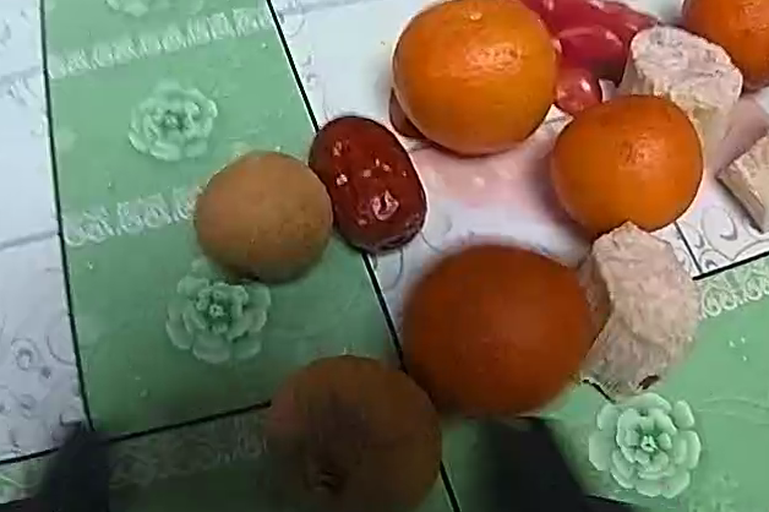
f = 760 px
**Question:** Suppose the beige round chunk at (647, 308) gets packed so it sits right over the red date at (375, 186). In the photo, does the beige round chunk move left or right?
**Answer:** left

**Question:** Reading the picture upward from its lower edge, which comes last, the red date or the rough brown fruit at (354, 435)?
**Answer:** the red date

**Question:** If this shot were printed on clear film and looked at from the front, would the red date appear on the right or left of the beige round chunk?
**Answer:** left

